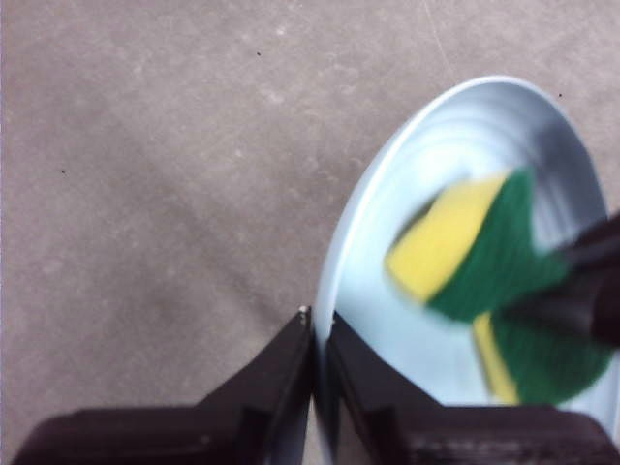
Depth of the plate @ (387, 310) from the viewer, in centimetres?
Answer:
16.1 centimetres.
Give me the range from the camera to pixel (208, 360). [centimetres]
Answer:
35.2 centimetres.
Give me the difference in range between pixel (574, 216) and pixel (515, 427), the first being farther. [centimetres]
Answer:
16.1 centimetres.
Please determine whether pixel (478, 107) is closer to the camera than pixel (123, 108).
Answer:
Yes.
